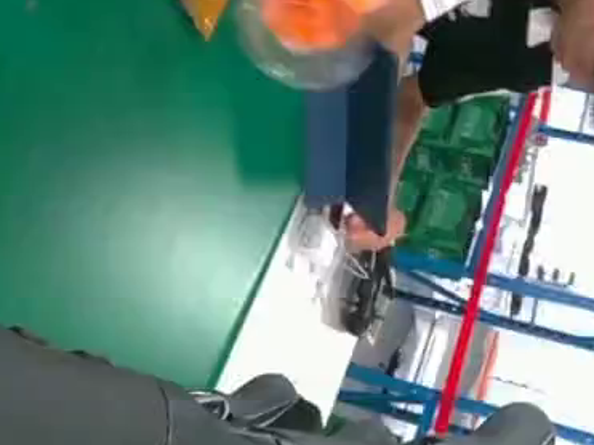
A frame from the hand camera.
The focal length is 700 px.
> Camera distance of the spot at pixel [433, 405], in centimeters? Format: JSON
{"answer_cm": 199.6}
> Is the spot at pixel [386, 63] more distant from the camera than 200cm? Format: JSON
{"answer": false}
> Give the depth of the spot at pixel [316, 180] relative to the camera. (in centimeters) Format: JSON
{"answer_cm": 89.4}
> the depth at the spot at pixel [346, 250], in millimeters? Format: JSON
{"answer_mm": 1088}
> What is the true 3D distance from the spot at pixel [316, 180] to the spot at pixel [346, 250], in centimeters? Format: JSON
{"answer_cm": 22.4}
